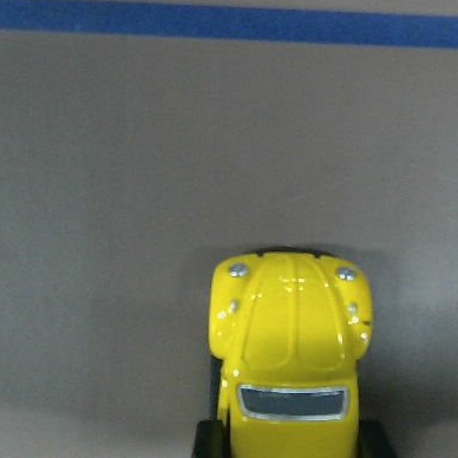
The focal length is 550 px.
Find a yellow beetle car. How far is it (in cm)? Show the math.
Location: (289, 309)
Edge pixels: (218, 391), (357, 391)
Size in the image = 357 - 218 = 139 px
True size ≈ 3.8 cm
Depth = focal length · true size / size in the image = 550 · 3.8 / 139 = 15.0 cm
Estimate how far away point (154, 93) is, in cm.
17.5
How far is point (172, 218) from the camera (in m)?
0.179
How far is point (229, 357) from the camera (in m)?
0.149
